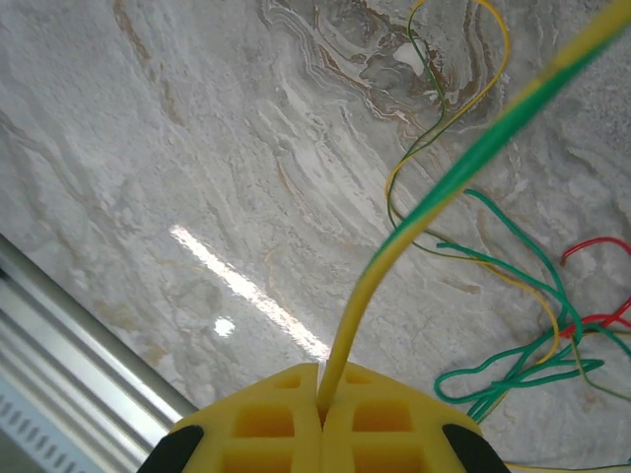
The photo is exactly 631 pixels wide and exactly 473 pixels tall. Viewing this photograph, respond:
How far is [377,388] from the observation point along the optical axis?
76 millimetres

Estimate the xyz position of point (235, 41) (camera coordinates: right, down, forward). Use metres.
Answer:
(-0.056, -0.133, 0.261)

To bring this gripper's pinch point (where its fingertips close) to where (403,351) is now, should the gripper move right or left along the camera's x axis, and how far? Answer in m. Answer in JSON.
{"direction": "right", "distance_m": 0.057}

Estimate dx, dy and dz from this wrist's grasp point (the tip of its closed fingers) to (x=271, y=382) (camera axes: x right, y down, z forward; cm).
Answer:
(-1.0, -0.5, -1.3)

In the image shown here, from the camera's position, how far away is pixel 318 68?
251mm

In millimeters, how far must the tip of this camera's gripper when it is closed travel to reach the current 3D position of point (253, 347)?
196

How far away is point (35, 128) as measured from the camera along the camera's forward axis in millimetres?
299

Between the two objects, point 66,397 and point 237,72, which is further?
point 66,397

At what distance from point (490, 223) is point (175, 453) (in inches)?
8.93

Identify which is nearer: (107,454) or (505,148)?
(505,148)

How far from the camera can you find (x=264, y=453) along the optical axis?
5.9cm

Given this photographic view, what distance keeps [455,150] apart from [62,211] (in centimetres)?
29.5

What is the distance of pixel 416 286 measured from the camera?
25.1 centimetres

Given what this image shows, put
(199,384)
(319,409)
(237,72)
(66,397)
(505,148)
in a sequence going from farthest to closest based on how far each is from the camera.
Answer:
(66,397) → (199,384) → (237,72) → (505,148) → (319,409)

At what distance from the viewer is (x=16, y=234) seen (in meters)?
0.312

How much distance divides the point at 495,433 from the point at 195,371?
8.42 inches

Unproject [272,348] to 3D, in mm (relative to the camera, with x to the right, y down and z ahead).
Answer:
(-32, 80, 275)

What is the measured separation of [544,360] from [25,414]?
408 millimetres

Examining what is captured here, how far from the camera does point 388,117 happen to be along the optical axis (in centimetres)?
24.5

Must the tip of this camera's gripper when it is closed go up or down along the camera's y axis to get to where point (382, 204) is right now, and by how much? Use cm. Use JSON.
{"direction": "up", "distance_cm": 5.7}

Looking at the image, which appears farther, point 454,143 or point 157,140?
point 157,140

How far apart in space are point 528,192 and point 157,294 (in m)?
0.266

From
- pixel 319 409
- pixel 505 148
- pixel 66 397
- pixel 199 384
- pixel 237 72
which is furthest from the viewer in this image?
pixel 66 397

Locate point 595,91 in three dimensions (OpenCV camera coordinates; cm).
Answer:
(16.1, -8.5, 22.1)

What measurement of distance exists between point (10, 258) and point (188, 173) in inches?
7.04

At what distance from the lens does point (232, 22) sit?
10.24 inches

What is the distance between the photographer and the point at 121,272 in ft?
0.968
